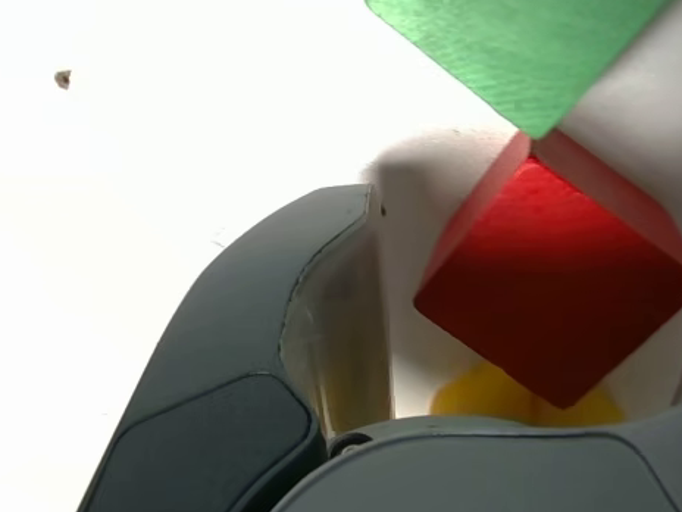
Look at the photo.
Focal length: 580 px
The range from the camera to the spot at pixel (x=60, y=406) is 0.238 metres.
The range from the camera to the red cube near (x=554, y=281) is 0.109 metres.
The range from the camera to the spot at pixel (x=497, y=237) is 0.110 metres.
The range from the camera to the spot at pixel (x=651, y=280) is 0.103 metres.
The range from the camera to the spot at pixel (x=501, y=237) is 0.109 metres.
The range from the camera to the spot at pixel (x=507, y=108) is 0.100 metres.
